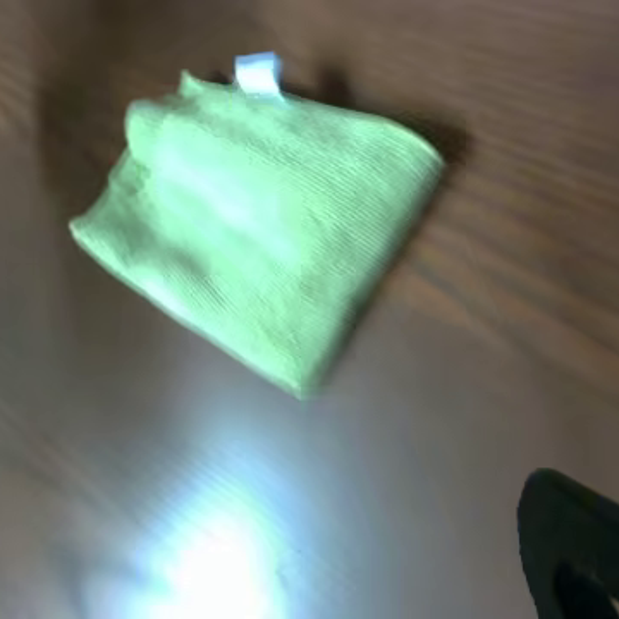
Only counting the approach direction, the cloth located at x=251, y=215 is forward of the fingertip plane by 18.6 cm.
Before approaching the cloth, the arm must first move 0.4 cm right and 0.1 cm up.
